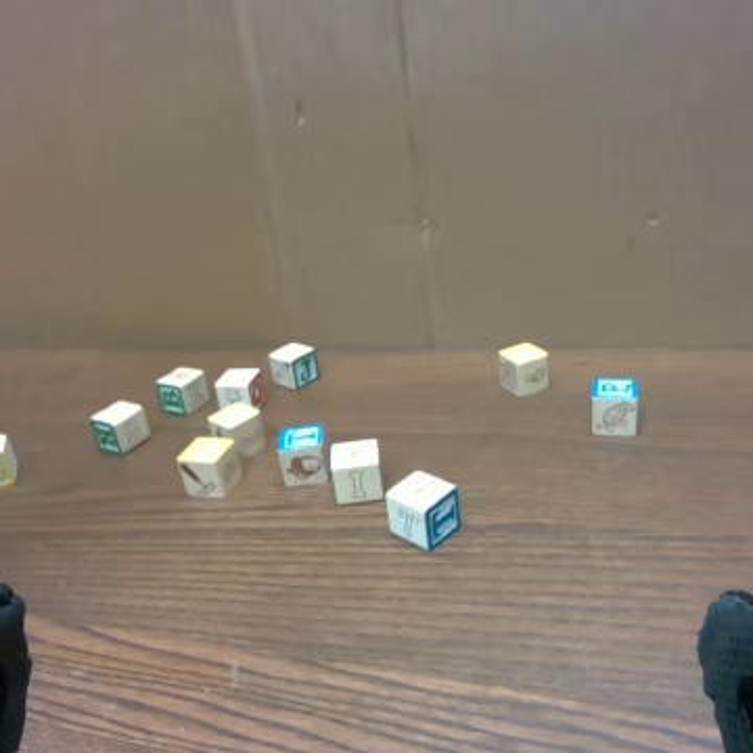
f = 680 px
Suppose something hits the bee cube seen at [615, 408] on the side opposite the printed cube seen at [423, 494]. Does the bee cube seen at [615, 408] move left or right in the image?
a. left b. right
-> a. left
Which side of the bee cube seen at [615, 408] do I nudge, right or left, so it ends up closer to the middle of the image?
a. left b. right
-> b. right
